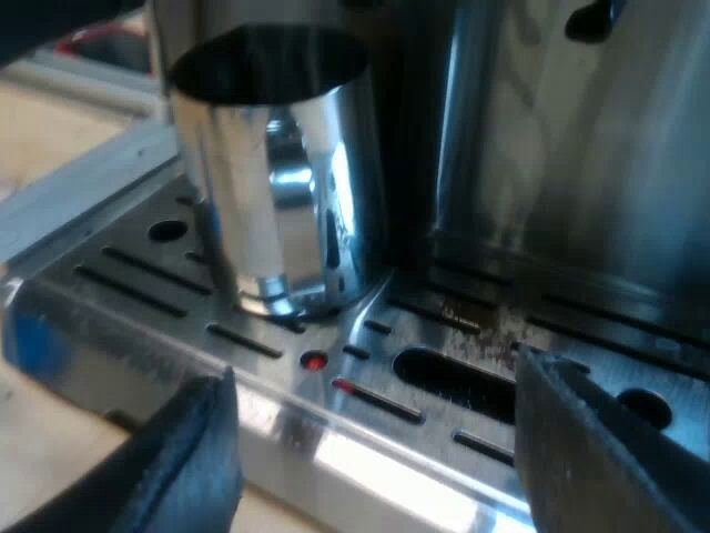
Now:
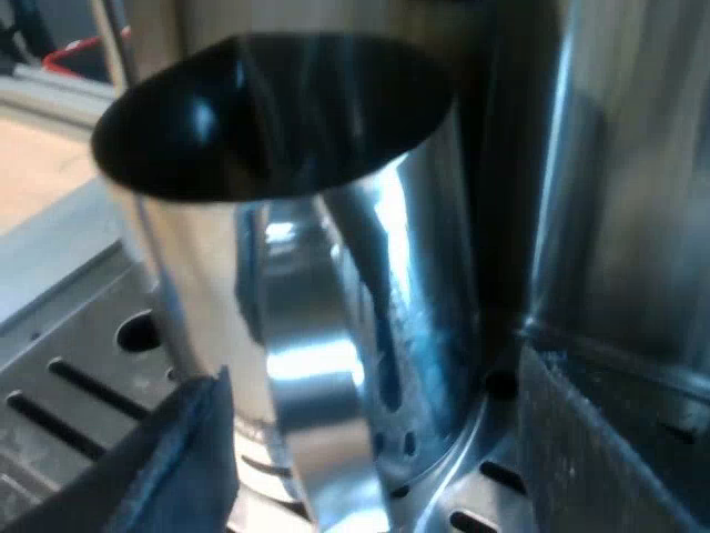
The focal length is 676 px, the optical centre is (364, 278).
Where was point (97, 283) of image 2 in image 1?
[127, 204]
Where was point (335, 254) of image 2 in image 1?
[303, 144]
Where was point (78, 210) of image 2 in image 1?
[106, 157]
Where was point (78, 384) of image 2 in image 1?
[123, 261]
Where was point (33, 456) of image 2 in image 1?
[97, 299]
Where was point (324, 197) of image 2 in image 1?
[296, 107]
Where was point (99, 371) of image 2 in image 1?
[137, 253]
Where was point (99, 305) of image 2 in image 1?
[132, 215]
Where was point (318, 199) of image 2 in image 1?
[293, 107]
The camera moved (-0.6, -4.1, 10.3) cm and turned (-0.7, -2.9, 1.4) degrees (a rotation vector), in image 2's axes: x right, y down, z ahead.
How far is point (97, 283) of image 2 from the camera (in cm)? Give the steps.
Same point in image 1: (127, 204)
Lens distortion: small
Without the rotation = (127, 204) rotated by (0.7, 2.9, -1.4) degrees = (163, 202)
Disparity in y = 202 - 283 = -81 px
Pixels from centre = 202 - 278 = -76 px
Depth = (focal length * move down - pixels from centre * move ahead) / disparity = (676 * (-4.1) - (-76) * 10.3) / (-81) = (-2771.6 - (-782.8)) / (-81) = -1988.8 / (-81) = 24.6 cm
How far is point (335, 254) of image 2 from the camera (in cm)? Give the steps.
Same point in image 1: (303, 144)
Lens distortion: small
Without the rotation = (303, 144) rotated by (0.7, 2.9, -1.4) degrees = (334, 137)
Disparity in y = 137 - 254 = -117 px
Pixels from centre = 137 - 278 = -141 px
Depth = (focal length * move down - pixels from centre * move ahead) / disparity = (676 * (-4.1) - (-141) * 10.3) / (-117) = (-2771.6 - (-1452.3)) / (-117) = -1319.3 / (-117) = 11.3 cm
